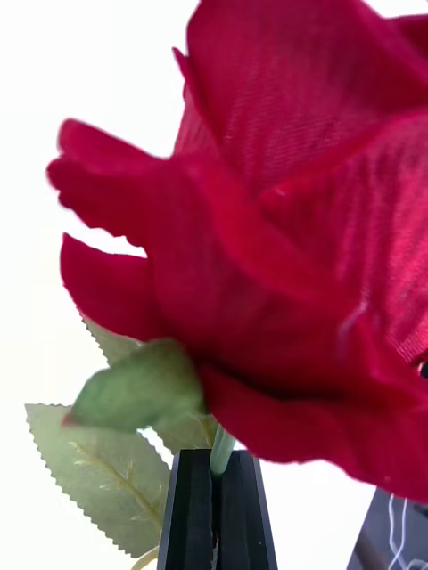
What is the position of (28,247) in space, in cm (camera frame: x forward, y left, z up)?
(21.2, 11.0, 2.4)

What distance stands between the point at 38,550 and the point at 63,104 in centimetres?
30.2

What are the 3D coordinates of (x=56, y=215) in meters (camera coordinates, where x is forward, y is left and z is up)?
(0.215, 0.094, 0.043)

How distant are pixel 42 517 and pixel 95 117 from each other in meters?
0.274

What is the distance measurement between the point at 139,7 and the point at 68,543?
37.1cm

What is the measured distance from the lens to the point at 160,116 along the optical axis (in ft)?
0.764

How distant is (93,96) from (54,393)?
19.3cm

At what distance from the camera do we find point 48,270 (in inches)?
8.64

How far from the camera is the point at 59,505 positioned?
248 mm

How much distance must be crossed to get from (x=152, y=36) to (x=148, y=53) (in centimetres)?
1.1

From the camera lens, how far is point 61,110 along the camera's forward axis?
0.206 meters

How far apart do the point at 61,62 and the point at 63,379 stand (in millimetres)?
197

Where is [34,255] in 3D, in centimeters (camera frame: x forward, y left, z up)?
(21.4, 10.8, 1.9)

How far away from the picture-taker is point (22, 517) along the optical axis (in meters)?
0.242

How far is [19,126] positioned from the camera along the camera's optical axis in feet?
0.651

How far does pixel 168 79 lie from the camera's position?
231mm

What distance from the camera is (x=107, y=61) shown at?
212 mm

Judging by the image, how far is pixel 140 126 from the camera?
0.746 feet
